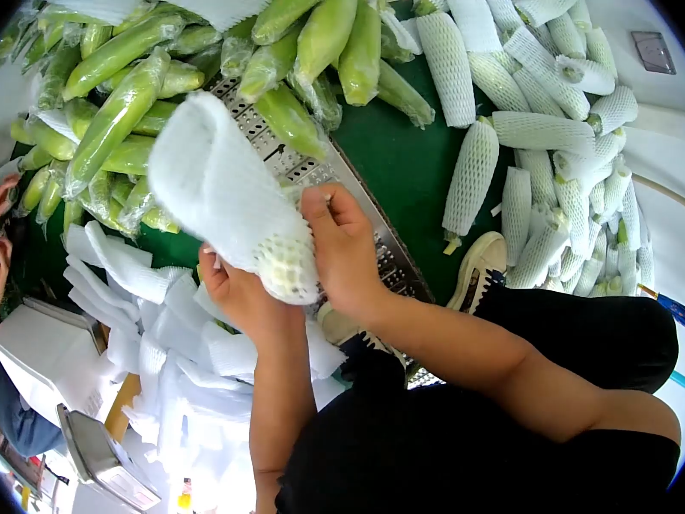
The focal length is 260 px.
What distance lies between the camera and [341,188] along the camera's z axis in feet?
0.81

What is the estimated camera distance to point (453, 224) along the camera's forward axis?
0.44m

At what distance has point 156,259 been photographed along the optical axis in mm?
419

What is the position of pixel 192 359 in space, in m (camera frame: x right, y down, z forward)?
(-0.293, 0.201, 0.430)

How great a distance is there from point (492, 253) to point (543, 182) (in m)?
0.19

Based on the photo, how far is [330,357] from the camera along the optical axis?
0.46m

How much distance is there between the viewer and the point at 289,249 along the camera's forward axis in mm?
204

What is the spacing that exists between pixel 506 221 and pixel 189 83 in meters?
0.61

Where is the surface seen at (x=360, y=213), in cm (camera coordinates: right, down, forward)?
(1.7, -4.1, 25.0)

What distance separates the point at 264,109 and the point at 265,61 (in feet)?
0.30

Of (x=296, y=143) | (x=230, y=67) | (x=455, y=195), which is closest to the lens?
(x=230, y=67)

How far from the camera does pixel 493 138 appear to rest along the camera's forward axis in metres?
0.38

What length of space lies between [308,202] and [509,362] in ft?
0.91

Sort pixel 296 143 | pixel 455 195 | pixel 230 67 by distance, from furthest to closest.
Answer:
pixel 455 195, pixel 296 143, pixel 230 67

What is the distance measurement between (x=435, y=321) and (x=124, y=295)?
0.57 meters

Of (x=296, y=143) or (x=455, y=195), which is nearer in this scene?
(x=296, y=143)

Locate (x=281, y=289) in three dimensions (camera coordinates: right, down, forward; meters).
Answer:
(-0.049, 0.026, 0.204)

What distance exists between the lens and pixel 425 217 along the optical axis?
481 millimetres

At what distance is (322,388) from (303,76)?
51.0 centimetres

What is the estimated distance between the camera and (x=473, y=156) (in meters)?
0.39

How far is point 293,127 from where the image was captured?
1.079 feet

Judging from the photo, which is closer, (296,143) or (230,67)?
(230,67)
